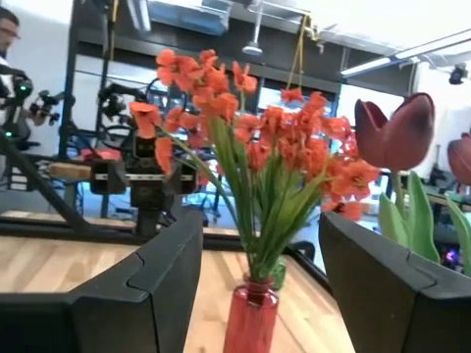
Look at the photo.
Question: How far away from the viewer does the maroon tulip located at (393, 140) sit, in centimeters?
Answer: approx. 18.1 cm

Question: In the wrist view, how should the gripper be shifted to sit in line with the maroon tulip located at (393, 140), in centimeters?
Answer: 7.7 cm to the right, 0.9 cm up

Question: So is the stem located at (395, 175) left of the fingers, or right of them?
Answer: right

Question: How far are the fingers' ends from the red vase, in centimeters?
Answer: approx. 25.6 cm

